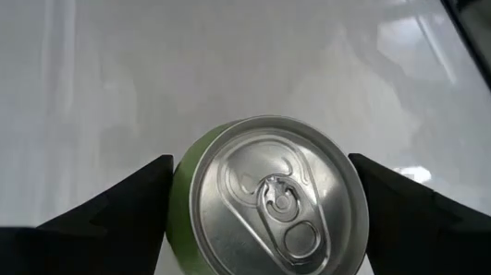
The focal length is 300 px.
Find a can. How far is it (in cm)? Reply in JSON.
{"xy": [268, 206], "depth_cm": 8.7}
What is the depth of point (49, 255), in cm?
4.2
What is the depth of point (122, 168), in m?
0.200
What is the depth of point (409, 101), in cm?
26.4
